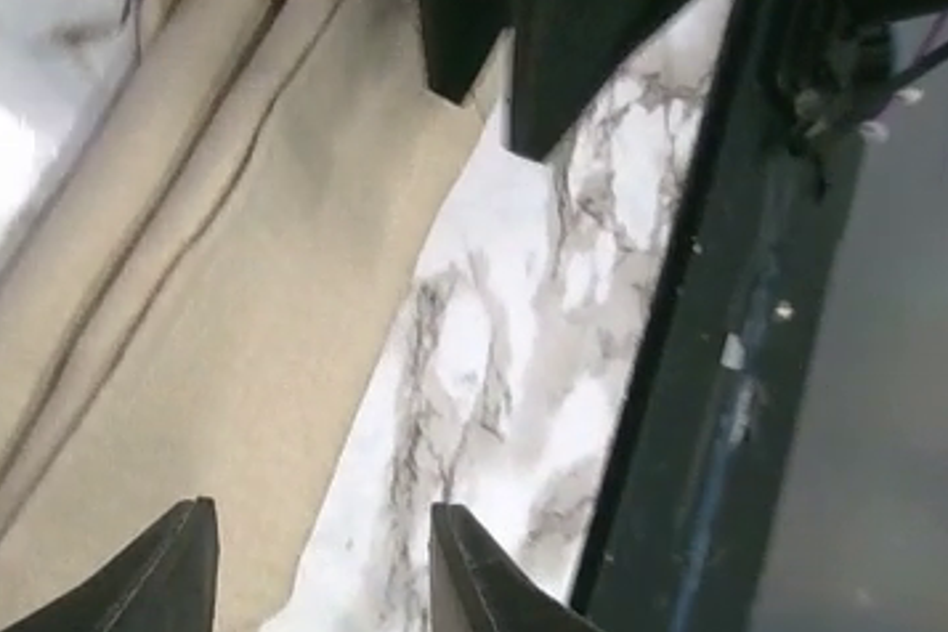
How far left or right should I steer the arm to line up with the cloth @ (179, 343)? [metres] 0.034 left
How far forward along the approach axis does the cloth sit relative to the gripper's fingertips? [metres] Digits only. 0.074
